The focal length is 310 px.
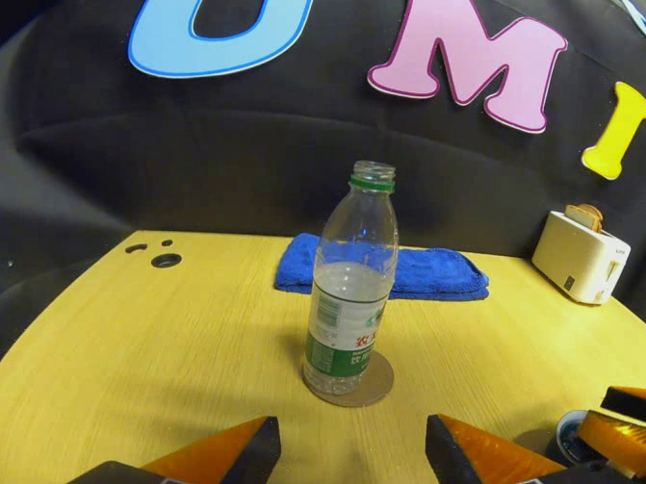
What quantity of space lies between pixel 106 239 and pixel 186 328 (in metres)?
0.39

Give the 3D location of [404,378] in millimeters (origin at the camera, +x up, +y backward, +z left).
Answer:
(-151, -266, -80)

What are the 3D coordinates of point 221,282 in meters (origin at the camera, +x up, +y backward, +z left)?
(-0.061, -0.412, 0.142)

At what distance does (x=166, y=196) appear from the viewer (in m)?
0.52

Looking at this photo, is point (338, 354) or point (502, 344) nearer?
point (338, 354)

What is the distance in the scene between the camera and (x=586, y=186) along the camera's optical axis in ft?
1.62

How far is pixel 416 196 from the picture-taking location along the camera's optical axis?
1.772 ft

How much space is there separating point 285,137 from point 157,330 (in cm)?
37.3

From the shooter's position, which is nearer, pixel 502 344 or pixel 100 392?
pixel 100 392

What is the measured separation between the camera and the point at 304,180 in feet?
1.71

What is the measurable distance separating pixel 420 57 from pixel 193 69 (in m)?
0.36

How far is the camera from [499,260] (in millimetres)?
599

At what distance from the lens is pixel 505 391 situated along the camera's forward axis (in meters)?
0.24

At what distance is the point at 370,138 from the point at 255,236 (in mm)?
290

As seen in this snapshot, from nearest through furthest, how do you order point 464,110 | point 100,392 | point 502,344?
point 100,392
point 502,344
point 464,110

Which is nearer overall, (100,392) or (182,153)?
(100,392)

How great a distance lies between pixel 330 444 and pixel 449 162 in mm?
514

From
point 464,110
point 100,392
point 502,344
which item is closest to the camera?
point 100,392

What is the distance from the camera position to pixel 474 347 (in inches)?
12.47

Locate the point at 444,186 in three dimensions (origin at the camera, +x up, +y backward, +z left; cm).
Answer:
(12.2, -52.9, -22.0)

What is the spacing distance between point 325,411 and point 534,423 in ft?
0.69

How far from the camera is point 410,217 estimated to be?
0.56 m

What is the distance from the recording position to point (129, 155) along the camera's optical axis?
0.46 meters
